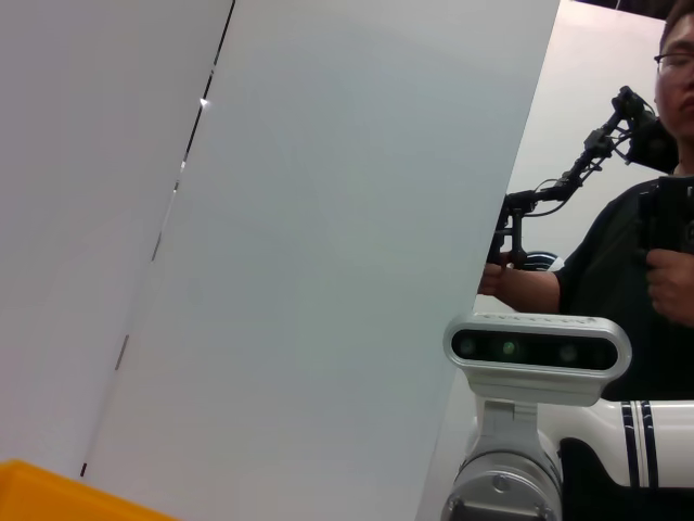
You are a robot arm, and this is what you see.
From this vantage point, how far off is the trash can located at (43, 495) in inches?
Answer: Roughly 19.4 inches
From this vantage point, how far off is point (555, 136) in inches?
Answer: Roughly 101.2 inches
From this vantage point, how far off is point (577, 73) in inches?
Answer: Roughly 102.2 inches
